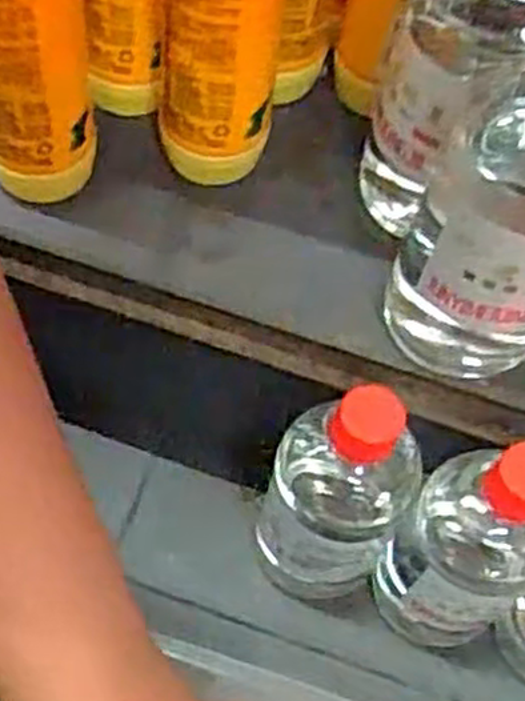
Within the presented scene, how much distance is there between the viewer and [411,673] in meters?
0.54

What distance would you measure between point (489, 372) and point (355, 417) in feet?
0.22

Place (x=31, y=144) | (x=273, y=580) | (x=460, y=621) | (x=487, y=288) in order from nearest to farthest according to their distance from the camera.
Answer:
(x=487, y=288) → (x=31, y=144) → (x=460, y=621) → (x=273, y=580)

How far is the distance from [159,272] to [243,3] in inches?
5.01

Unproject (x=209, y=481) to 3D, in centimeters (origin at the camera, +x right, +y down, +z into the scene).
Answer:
(-3.2, 8.1, 59.1)

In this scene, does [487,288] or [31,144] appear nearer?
[487,288]

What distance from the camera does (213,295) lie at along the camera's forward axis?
1.523 ft

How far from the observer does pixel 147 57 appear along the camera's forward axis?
47.0cm

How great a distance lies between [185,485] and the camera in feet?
1.93

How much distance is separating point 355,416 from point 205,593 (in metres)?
0.18

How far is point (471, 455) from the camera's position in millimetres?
490

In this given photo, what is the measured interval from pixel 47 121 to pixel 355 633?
0.32m

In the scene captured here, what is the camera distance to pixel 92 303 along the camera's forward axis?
1.579 feet

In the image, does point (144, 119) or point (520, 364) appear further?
point (144, 119)

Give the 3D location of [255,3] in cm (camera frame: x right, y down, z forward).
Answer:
(-0.5, -13.5, 40.5)

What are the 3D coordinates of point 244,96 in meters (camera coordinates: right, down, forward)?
(-0.009, -0.108, 0.439)

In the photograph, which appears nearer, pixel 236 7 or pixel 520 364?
pixel 236 7

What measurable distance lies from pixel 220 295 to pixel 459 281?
11.9 centimetres

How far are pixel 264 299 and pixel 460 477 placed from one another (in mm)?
134

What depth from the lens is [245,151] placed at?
0.47 meters

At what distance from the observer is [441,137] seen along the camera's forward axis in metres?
0.42

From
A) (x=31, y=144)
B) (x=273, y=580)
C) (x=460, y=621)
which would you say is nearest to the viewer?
(x=31, y=144)

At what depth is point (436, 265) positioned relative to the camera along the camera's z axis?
15.47 inches
